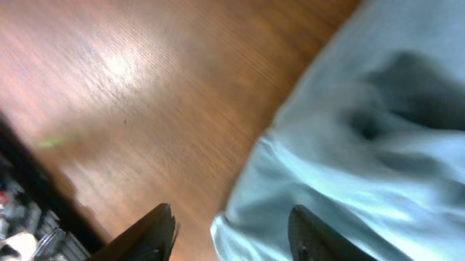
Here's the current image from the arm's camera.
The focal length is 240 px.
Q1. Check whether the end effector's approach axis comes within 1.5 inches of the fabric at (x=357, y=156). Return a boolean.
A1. False

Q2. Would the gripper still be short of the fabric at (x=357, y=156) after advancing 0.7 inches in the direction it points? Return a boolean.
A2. True

